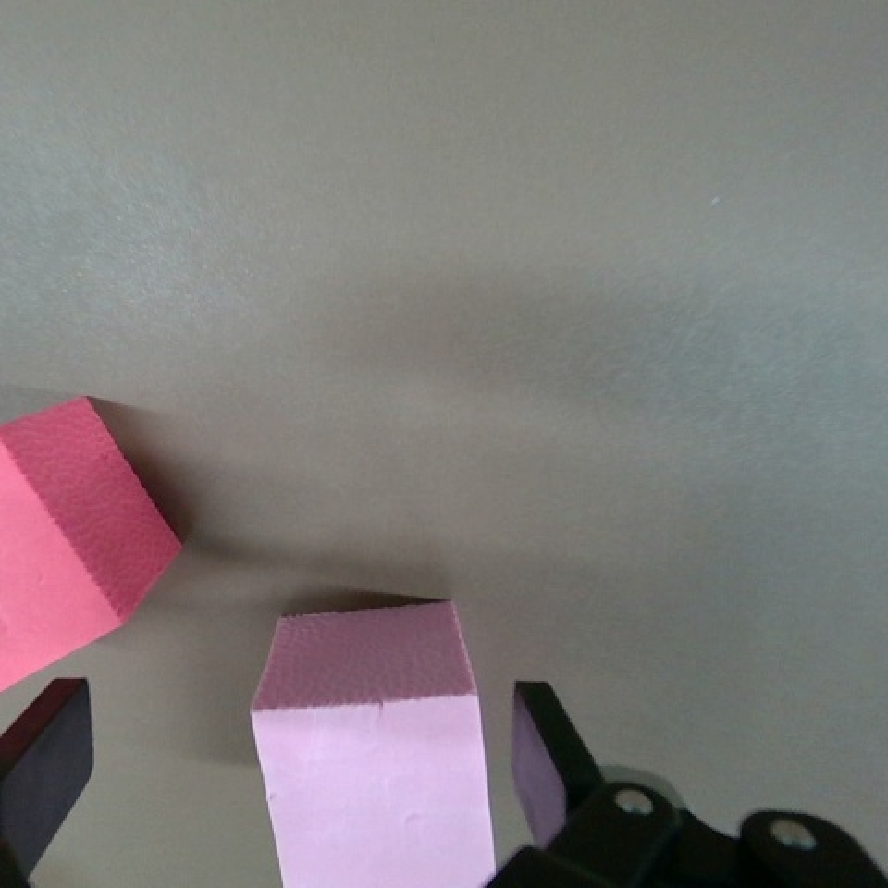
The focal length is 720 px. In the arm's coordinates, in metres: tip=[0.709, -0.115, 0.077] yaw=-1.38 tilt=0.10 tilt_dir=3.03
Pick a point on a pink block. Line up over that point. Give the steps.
Pink block: at (369, 740)
Where the gripper would land: (323, 590)
Error right in the image ≈ 0.016 m
Error up in the image ≈ -0.019 m
Image right, in the arm's axes = (cos(yaw), sin(yaw)) = (cos(-1.38), sin(-1.38)) = (0.190, -0.982)
Image up, in the arm's axes = (-sin(yaw), cos(yaw)) = (0.982, 0.190)
Move = error right · image right + error up · image up = 0.016 · (0.190, -0.982) + (-0.019) · (0.982, 0.190) = (-0.016, -0.019) m
Goal = tip + move = (0.709, -0.115) + (-0.016, -0.019) = (0.693, -0.134) m
Distance to move = √((-0.016)² + (-0.019)²) = 0.025 m
Lined up before moving (within 0.02 m)? 0.025 ≥ 0.02, so no
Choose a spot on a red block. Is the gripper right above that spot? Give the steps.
Red block: at (0, 555)
Where the gripper would land: (323, 590)
Error right in the image ≈ -0.078 m
Error up in the image ≈ 0.032 m
Image right, in the arm's axes = (cos(yaw), sin(yaw)) = (cos(-1.38), sin(-1.38)) = (0.190, -0.982)
Image up, in the arm's axes = (-sin(yaw), cos(yaw)) = (0.982, 0.190)
Move = error right · image right + error up · image up = -0.078 · (0.190, -0.982) + 0.032 · (0.982, 0.190) = (0.017, 0.083) m
Goal = tip + move = (0.709, -0.115) + (0.017, 0.083) = (0.726, -0.032) m
Distance to move = √(0.017² + 0.083²) = 0.085 m
Lined up (within 0.02 m)? 0.085 ≥ 0.02, so no
